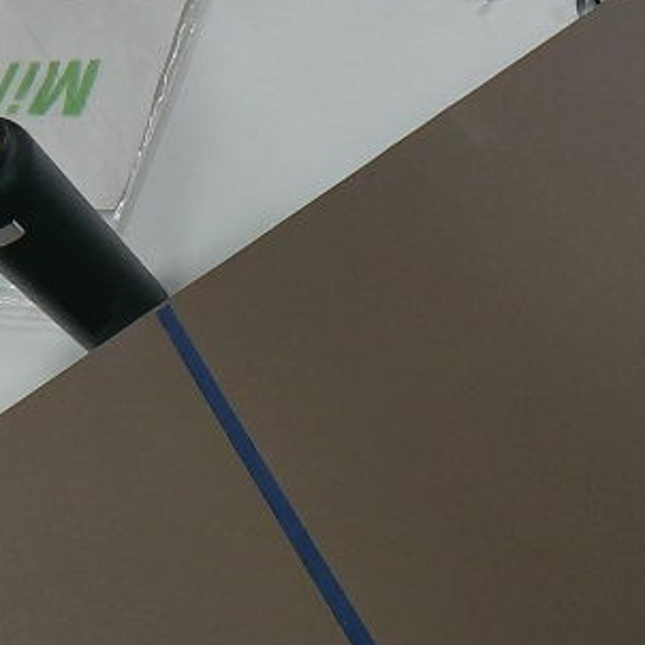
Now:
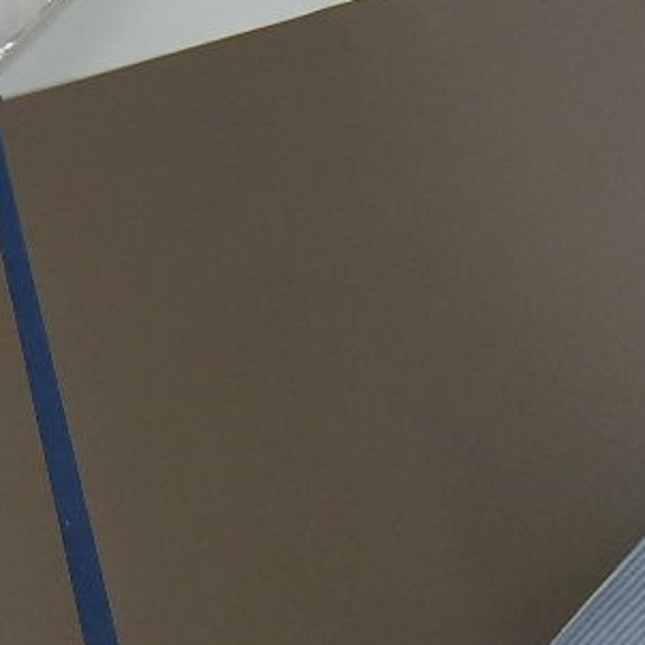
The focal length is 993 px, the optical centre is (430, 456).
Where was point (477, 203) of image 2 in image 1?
[558, 300]
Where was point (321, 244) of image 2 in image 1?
[452, 365]
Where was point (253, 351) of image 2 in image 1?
[431, 465]
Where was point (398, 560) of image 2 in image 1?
[581, 599]
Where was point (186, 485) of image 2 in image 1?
[419, 579]
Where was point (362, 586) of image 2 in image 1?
[561, 624]
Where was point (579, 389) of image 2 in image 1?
out of view
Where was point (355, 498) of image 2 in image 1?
[538, 561]
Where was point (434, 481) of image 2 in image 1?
[589, 535]
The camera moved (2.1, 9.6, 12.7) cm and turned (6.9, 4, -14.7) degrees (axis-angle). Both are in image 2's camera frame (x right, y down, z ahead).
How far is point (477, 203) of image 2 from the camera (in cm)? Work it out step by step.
Same point in image 1: (558, 300)
Lens distortion: small
Without the rotation = (558, 300) rotated by (-6.9, -4, 14.7) degrees = (507, 448)
Shift in y = 448 - 203 = 245 px
Pixels from centre = 448 - 456 = -8 px
Depth = (focal length × move down - pixels from centre × move ahead) / shift = (993 × 9.6 - (-8) × 12.7) / 245 = (9532.8 - (-101.6)) / 245 = 9634.4 / 245 = 39.3 cm
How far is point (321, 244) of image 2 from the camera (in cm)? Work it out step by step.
Same point in image 1: (452, 365)
Lens distortion: small
Without the rotation = (452, 365) rotated by (-6.9, -4, 14.7) degrees = (390, 483)
Shift in y = 483 - 244 = 239 px
Pixels from centre = 483 - 456 = 27 px
Depth = (focal length × move down - pixels from centre × move ahead) / shift = (993 × 9.6 - 27 × 12.7) / 239 = (9532.8 - 342.9) / 239 = 9189.9 / 239 = 38.5 cm
